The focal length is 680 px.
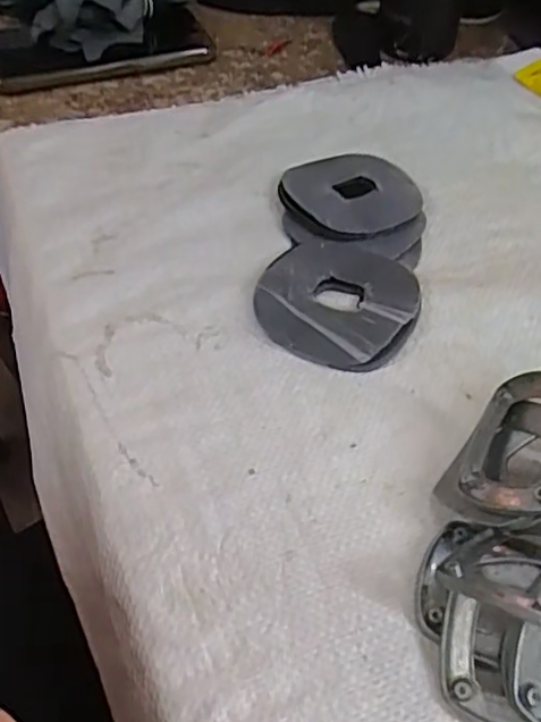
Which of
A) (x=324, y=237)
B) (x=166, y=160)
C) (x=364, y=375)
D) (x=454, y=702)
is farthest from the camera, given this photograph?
(x=166, y=160)

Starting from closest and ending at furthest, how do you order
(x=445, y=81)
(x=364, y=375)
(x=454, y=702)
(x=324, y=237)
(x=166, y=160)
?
(x=454, y=702) → (x=364, y=375) → (x=324, y=237) → (x=166, y=160) → (x=445, y=81)

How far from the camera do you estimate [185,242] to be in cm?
40.7

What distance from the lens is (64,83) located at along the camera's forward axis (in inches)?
19.96

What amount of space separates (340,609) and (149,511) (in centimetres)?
9.2

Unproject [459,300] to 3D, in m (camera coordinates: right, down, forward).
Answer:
(0.105, -0.033, 0.374)

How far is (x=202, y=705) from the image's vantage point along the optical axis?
0.244 meters

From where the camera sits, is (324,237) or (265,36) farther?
(265,36)

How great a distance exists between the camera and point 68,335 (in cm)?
36.0

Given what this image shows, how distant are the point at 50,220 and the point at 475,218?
10.32 inches

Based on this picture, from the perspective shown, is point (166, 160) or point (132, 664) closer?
point (132, 664)

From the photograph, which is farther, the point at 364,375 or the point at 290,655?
the point at 364,375

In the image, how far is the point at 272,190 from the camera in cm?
44.1

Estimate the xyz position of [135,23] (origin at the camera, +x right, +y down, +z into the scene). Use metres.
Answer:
(-0.101, -0.255, 0.539)

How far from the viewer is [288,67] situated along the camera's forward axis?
1.845ft

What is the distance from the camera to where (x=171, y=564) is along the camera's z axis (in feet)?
0.916

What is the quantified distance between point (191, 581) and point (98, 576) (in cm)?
4.4

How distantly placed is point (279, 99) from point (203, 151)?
82 millimetres

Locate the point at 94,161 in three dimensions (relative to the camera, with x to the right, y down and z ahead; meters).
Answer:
(-0.111, -0.125, 0.446)

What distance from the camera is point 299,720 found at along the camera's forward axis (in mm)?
241

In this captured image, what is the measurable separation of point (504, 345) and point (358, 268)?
90 mm

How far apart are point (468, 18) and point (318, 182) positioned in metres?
0.289

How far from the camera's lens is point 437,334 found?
361 mm
